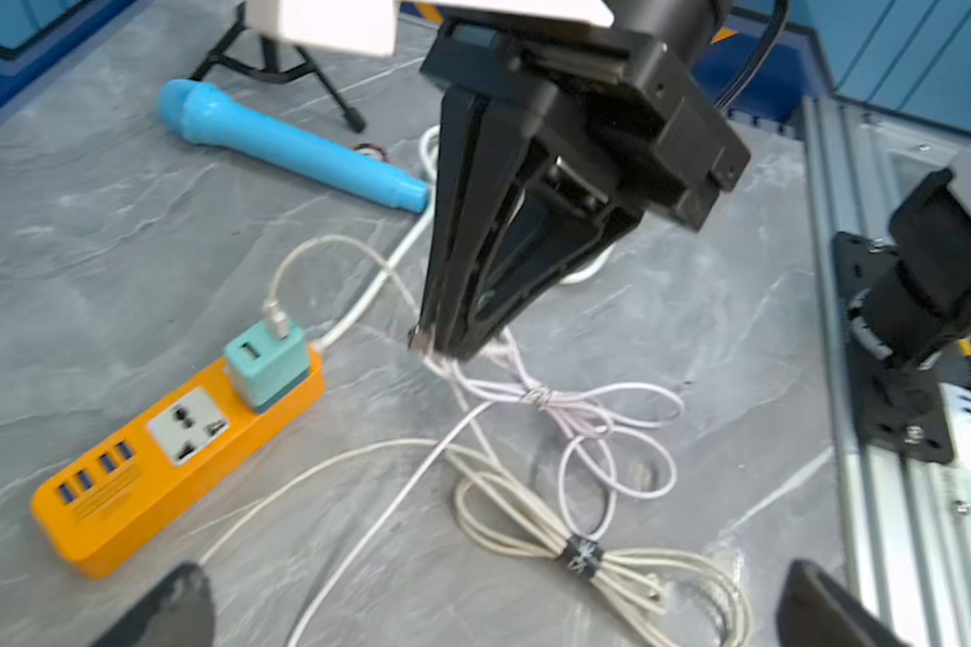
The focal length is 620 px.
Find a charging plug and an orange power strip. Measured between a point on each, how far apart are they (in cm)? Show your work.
Charging plug: at (268, 361), depth ≈ 34.4 cm
Orange power strip: at (157, 466), depth ≈ 34.5 cm
Offset in the image plane ≈ 8.2 cm
Depth offset = 34.5 - 34.4 = 0.1 cm
Straight-line distance = sqrt(offset in the image plane^2 + depth offset^2) = sqrt(8.2^2 + 0.1^2) = 8.2 cm
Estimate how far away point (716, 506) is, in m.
0.412
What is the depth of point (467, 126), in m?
0.197
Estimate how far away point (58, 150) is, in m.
0.514
